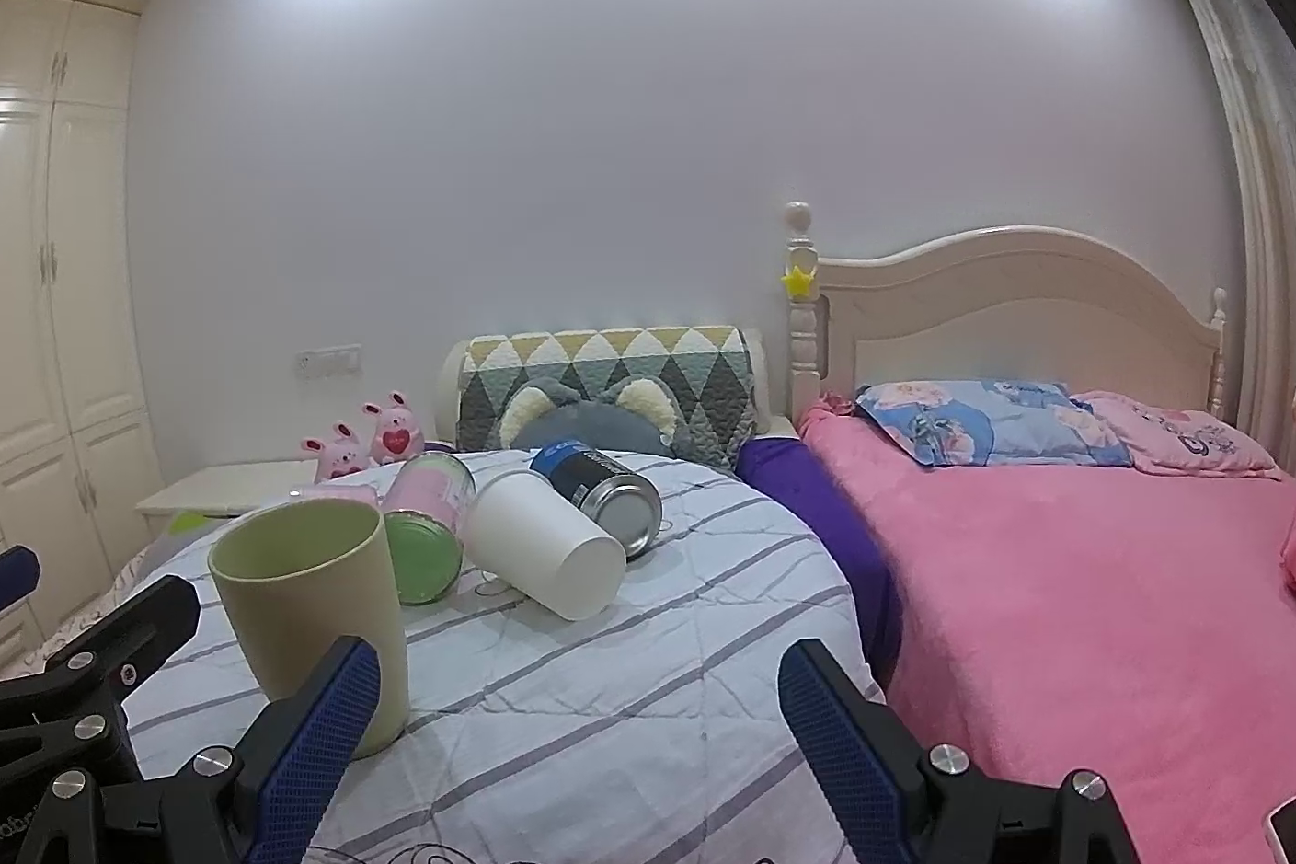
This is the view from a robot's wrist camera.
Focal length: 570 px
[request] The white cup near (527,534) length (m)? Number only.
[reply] 0.10
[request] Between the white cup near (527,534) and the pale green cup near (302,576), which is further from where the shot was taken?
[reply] white cup
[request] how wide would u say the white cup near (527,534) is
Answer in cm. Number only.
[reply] 6
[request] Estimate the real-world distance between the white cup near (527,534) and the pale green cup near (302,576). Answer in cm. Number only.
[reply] 15
